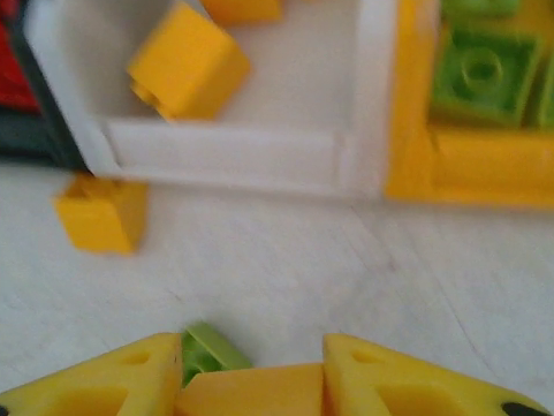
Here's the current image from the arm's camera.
Prompt: Would moving the yellow lego seen at (189,67) leftward in the camera view bring it horizontally closer to the lime green lego seen at (486,70)?
Response: no

Prompt: From the camera's view, does putting your hand on the right side of the yellow lego seen at (189,67) and pushing move the yellow lego seen at (189,67) toward the lime green lego seen at (486,70)?
Response: no

